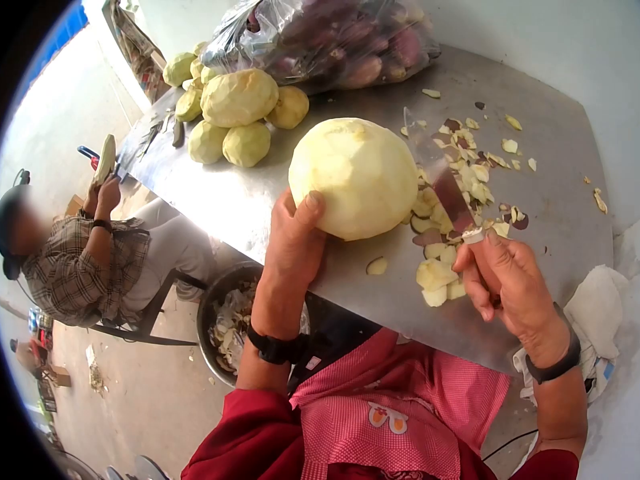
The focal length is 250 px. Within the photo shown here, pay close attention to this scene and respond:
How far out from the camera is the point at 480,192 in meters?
0.281

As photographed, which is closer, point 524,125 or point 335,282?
point 335,282

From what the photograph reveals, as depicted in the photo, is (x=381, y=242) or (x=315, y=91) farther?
(x=315, y=91)

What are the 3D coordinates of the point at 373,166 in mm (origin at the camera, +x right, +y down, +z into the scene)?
(42, -61, 193)

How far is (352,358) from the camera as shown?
376 millimetres

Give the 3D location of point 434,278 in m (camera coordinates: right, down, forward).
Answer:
(0.129, 0.044, 0.256)

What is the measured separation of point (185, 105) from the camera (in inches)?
21.16

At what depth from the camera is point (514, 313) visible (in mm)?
148

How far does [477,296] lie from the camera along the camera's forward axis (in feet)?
0.601

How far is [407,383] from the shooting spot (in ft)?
1.282

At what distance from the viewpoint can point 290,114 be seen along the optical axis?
0.406 meters

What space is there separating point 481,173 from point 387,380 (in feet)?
1.266

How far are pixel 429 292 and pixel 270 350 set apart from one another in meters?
0.202

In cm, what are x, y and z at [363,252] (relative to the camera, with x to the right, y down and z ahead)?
(5.4, 1.5, 30.2)

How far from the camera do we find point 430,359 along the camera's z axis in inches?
16.55

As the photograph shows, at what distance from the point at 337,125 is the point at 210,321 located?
113.9 centimetres

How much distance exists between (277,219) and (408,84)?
0.443m

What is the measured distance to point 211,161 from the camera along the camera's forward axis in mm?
426

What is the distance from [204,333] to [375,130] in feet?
3.779

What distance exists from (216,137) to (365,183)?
34.1cm
